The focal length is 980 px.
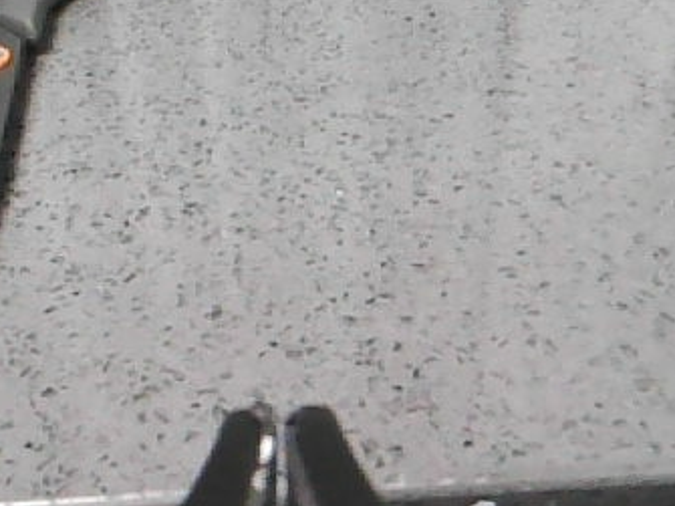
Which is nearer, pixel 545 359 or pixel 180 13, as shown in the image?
pixel 545 359

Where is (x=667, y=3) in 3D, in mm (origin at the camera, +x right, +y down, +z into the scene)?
(98, -74, 298)

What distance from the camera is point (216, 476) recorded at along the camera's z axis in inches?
3.73

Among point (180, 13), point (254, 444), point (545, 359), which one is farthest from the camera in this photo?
point (180, 13)

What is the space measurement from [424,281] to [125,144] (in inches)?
3.45

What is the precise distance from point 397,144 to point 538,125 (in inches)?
1.41

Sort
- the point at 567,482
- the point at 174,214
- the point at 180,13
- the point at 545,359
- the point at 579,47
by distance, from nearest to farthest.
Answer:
1. the point at 567,482
2. the point at 545,359
3. the point at 174,214
4. the point at 579,47
5. the point at 180,13

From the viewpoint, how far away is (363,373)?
0.604 ft

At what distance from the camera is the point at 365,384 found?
7.16 inches

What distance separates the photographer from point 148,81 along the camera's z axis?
26.8 centimetres

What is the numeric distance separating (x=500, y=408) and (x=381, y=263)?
4.4 centimetres

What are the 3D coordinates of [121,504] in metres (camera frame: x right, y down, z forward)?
(-0.035, 0.041, 0.162)

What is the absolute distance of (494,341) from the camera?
190 millimetres

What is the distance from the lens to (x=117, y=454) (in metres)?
0.170

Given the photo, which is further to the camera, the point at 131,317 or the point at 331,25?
the point at 331,25

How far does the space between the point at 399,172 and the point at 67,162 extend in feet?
0.267

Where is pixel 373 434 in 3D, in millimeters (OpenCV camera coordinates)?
(6, 31, 173)

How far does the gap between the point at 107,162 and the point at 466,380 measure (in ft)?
0.351

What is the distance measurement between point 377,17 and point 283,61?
0.124 feet

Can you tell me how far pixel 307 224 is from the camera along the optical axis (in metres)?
0.218

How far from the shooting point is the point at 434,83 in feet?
0.868

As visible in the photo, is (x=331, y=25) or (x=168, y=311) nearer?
(x=168, y=311)

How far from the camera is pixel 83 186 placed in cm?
23.0
